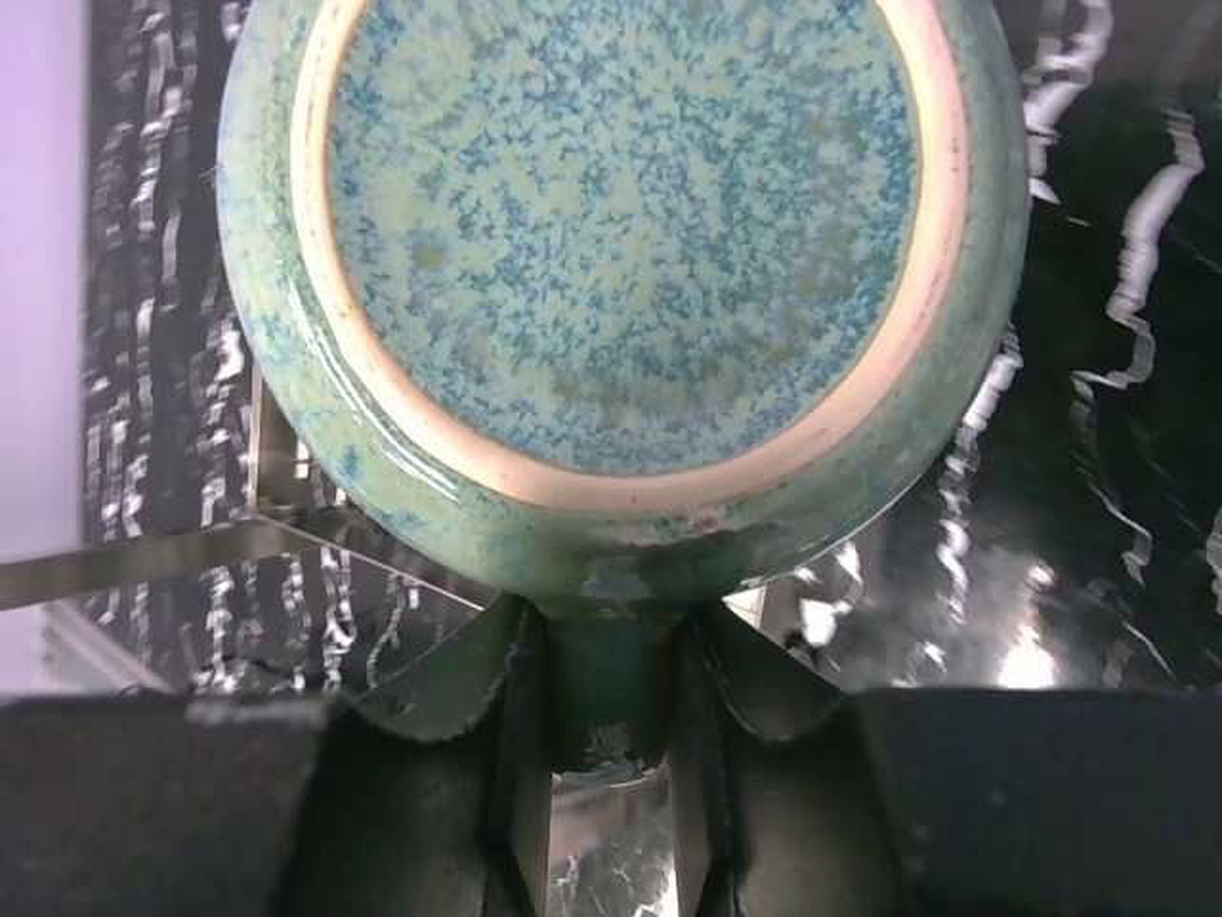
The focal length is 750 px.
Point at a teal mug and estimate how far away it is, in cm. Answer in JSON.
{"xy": [625, 291], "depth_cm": 9.2}
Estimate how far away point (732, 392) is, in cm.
9.2
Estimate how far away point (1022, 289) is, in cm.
25.5
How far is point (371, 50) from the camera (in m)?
0.092
